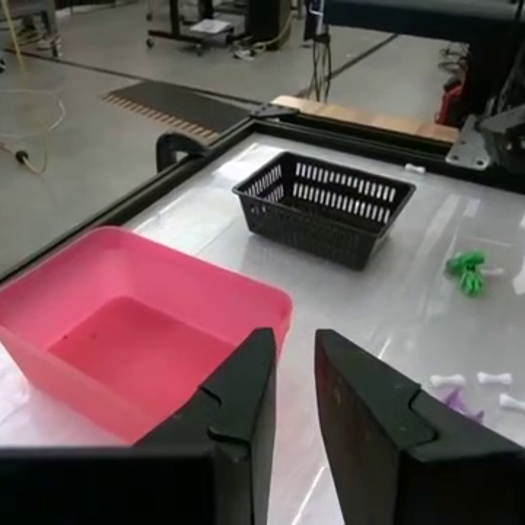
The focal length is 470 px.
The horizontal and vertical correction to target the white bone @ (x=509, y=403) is 170 millimetres right and 148 millimetres down.
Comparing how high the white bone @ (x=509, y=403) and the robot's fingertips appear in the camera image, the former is lower.
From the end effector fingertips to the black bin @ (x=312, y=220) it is 334 millimetres.
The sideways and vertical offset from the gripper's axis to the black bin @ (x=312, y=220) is 43 millimetres right and 53 millimetres down.
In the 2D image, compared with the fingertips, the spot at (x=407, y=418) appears lower.
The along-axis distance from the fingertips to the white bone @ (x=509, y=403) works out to 183 millimetres.
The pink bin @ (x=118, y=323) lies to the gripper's left.
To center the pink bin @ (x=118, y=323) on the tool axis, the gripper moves 123 millimetres left and 123 millimetres down.
